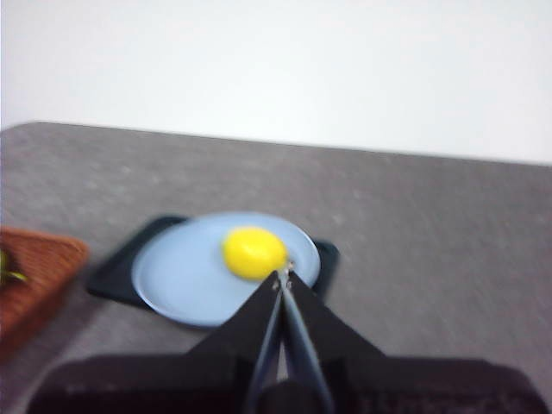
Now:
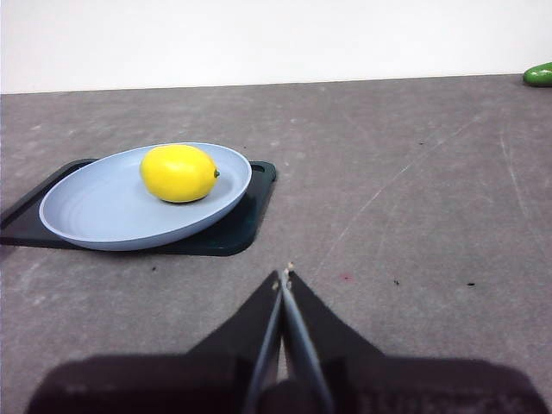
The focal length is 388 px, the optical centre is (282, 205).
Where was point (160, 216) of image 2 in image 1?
[233, 290]
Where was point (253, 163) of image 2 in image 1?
[316, 241]
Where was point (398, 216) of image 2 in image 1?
[453, 327]
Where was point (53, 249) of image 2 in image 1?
[139, 308]
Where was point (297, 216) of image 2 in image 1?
[355, 309]
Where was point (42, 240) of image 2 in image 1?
[131, 300]
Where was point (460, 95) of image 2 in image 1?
[525, 187]
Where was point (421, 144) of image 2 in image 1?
[481, 243]
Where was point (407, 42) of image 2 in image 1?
[476, 126]
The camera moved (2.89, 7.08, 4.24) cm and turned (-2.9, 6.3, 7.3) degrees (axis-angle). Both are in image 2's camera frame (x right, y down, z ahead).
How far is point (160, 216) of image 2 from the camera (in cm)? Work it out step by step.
In image 1: (233, 290)
Lens distortion: small
With the camera's turn undone = (233, 290) rotated by (2.9, -6.3, -7.3) degrees = (200, 279)
Shift in y = 279 - 216 = 63 px
Pixels from centre = 279 - 205 = 74 px
Depth = (focal length * move down - pixels from centre * move ahead) / shift = (388 * 7.08 - 74 * 4.24) / 63 = (2747.04 - 313.76) / 63 = 2433.28 / 63 = 38.6 cm
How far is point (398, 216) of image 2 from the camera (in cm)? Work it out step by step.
In image 1: (453, 327)
Lens distortion: small
With the camera's turn undone = (453, 327) rotated by (2.9, -6.3, -7.3) degrees = (414, 282)
Shift in y = 282 - 216 = 66 px
Pixels from centre = 282 - 205 = 77 px
Depth = (focal length * move down - pixels from centre * move ahead) / shift = (388 * 7.08 - 77 * 4.24) / 66 = (2747.04 - 326.48) / 66 = 2420.56 / 66 = 36.7 cm
